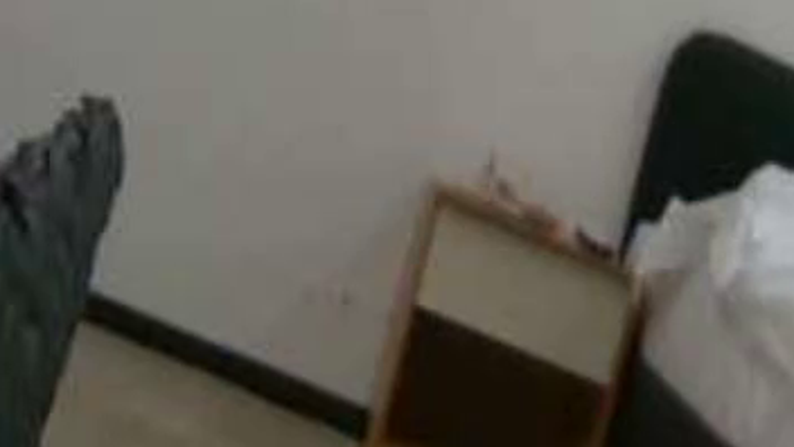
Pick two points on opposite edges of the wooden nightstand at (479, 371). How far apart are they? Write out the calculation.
Real size ≈ 41.1 cm
Opposite edges: (388, 347), (612, 407)
Apparent size = √((612 - 388)² + (407 - 347)²) = 232 px
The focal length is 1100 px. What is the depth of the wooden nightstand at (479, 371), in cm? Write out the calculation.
Depth = focal length · real size / apparent size = 1100 · 41.1 / 232 = 194.9 cm
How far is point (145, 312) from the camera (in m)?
2.163
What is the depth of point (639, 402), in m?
1.917
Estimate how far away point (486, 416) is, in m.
2.002
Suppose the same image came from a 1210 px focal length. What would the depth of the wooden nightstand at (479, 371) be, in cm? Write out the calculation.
Depth = focal length · real size / apparent size = 1210 · 41.1 / 232 = 214.4 cm
